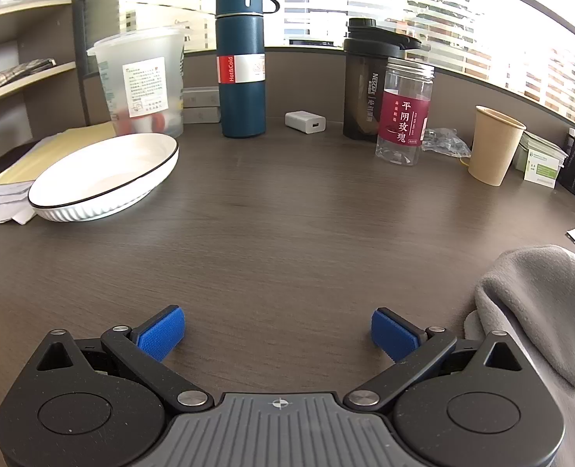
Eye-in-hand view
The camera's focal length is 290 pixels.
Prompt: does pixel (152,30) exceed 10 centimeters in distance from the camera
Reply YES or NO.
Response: YES

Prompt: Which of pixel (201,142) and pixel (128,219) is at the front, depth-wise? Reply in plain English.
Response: Pixel (128,219) is closest.

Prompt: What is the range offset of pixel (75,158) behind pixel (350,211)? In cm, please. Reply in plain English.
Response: Depth difference is 3.9 centimeters.

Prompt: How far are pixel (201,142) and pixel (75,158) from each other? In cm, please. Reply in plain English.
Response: 18.5 centimeters

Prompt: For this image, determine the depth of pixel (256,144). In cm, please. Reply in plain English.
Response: I'd estimate 38.4 centimeters.

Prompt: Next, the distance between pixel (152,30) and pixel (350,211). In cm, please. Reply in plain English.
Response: I'd say 34.8 centimeters.

